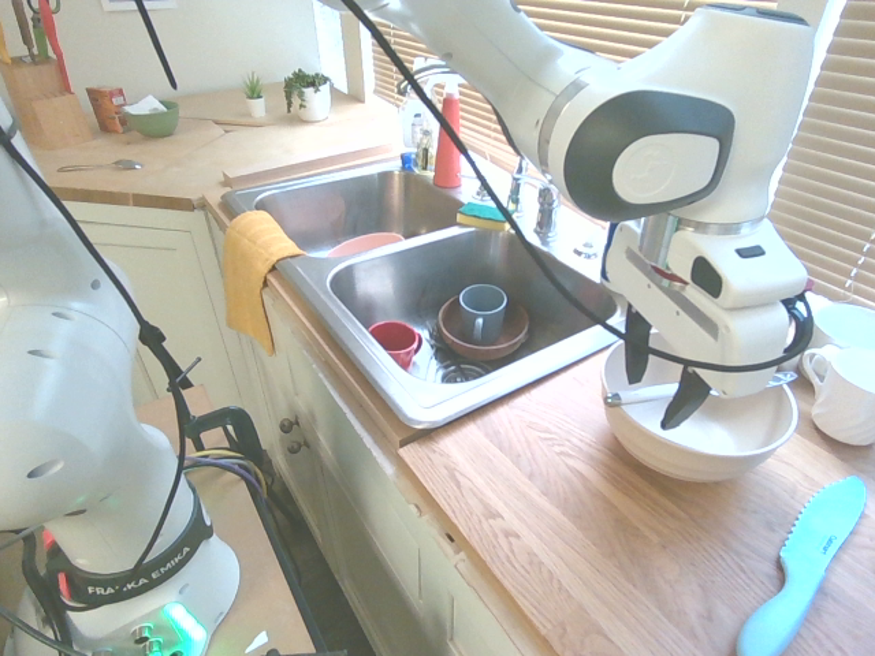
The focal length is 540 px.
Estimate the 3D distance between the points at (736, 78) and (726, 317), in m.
0.157
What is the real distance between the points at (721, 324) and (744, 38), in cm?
19.2
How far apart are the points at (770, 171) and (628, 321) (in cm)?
20.8
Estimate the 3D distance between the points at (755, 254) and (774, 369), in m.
0.089
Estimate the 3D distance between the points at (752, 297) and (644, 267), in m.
0.134
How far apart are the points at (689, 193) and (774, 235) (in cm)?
10.0
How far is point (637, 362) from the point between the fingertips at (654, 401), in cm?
4.3
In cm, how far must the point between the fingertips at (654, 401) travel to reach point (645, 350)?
5.2
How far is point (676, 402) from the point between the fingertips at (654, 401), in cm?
5.7
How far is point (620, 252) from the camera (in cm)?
52.5
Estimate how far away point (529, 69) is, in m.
0.405
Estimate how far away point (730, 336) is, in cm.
38.3
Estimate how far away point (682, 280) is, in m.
0.430
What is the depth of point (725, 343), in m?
0.399
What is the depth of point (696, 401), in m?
0.473
